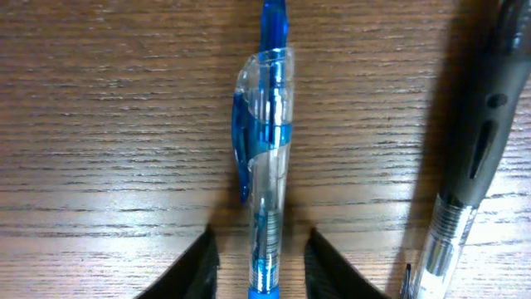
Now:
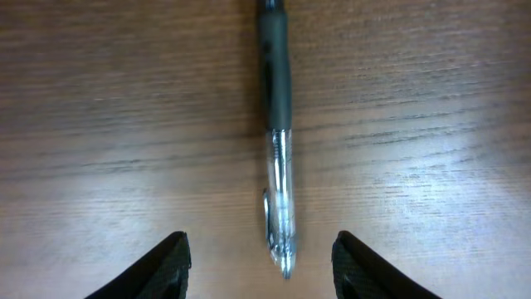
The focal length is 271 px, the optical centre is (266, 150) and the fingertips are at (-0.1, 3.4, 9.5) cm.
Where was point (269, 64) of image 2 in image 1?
[491, 124]
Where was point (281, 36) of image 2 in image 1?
[517, 89]
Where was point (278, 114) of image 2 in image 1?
[476, 187]
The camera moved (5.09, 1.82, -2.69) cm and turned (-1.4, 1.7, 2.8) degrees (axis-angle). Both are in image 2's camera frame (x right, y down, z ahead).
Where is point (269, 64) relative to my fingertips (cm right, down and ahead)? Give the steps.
Same point in image 1: (491, 124)
Lens distortion: small
Corrected for the turn = (491, 124) rotated by (1.4, -1.7, -2.8) degrees = (477, 107)
Disparity in x = 477 - 269 = 208 px
Pixels from centre = 477 - 266 = 211 px
Depth = (focal length × move right - pixels from centre × move ahead) / disparity = (271 × 5.09 - 211 × (-2.69)) / 208 = (1379.39 - (-567.59)) / 208 = 1946.98 / 208 = 9.4 cm
Right of the camera = (x - centre x) × depth / focal length = (269 - 266) × 9.4 / 271 = 0.1 cm
Down from the camera = (y - centre y) × depth / focal length = (64 - 150) × 9.4 / 271 = -3.0 cm
Offset = (right, down, depth) - fingertips = (0.1, -3.0, 9.4) - (-0.1, 3.4, 9.5) = (0.2, -6.4, -0.1) cm
Would closing now pinch that exact spot? no
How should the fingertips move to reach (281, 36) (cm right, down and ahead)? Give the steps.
Same point in image 1: (517, 89)
Lens distortion: small
Corrected for the turn = (517, 89) rotated by (1.4, -1.7, -2.8) degrees = (501, 72)
Disparity in x = 501 - 281 = 220 px
Pixels from centre = 501 - 266 = 235 px
Depth = (focal length × move right - pixels from centre × move ahead) / disparity = (271 × 5.09 - 235 × (-2.69)) / 220 = (1379.39 - (-632.15)) / 220 = 2011.54 / 220 = 9.1 cm
Right of the camera = (x - centre x) × depth / focal length = (281 - 266) × 9.1 / 271 = 0.5 cm
Down from the camera = (y - centre y) × depth / focal length = (36 - 150) × 9.1 / 271 = -3.8 cm
Offset = (right, down, depth) - fingertips = (0.5, -3.8, 9.1) - (-0.1, 3.4, 9.5) = (0.6, -7.2, -0.4) cm
Would closing now pinch that exact spot? no
